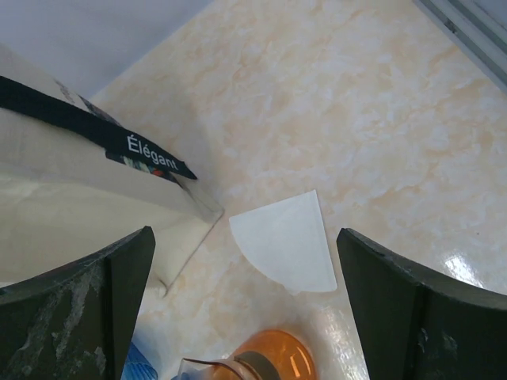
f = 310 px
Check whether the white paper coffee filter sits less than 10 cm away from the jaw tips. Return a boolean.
False
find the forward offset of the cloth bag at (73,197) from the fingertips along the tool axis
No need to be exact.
Along the tool axis, the cloth bag sits beyond the tool tip by 10 cm.
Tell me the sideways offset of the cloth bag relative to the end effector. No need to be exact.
The horizontal offset in the image from the tool tip to the cloth bag is 16 cm to the left.
